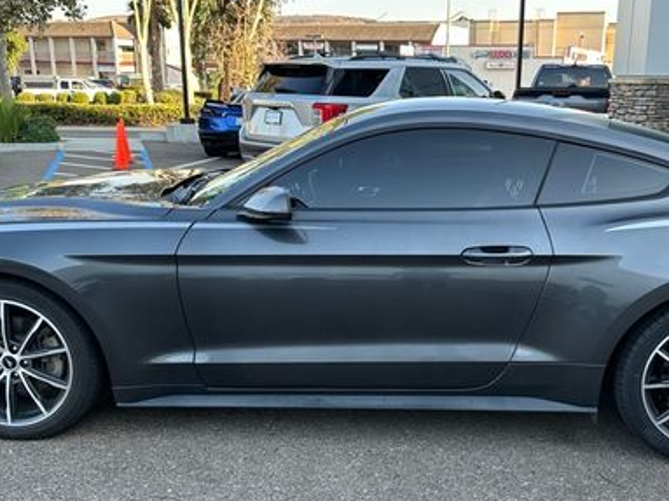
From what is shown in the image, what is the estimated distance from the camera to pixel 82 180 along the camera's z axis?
4456 mm

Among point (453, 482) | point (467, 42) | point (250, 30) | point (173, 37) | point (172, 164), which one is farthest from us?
point (467, 42)

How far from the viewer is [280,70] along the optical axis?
1058cm

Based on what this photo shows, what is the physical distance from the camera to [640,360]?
320 centimetres

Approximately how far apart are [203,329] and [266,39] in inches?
1209

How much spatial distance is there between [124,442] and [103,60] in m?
80.3

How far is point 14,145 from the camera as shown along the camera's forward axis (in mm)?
15784

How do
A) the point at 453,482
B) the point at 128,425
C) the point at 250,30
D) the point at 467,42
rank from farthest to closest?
the point at 467,42 > the point at 250,30 > the point at 128,425 > the point at 453,482

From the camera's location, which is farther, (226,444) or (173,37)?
(173,37)

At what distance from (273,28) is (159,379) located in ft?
109

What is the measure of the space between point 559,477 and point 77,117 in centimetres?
2276

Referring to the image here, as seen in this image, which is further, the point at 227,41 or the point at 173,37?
the point at 173,37

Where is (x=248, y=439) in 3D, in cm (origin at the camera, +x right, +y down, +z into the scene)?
(-38, 85, 354)

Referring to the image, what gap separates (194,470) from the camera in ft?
10.7

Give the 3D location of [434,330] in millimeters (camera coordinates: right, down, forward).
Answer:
(421, 340, 3302)

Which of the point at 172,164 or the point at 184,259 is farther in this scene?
the point at 172,164

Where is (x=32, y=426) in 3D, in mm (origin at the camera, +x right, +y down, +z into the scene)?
(-1311, 773, 3526)

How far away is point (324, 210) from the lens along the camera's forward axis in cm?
341

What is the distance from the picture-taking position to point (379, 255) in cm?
327

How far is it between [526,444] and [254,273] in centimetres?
143

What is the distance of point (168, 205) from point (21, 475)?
1.28 metres

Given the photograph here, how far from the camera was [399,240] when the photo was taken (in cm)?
328

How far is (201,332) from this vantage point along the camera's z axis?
340cm
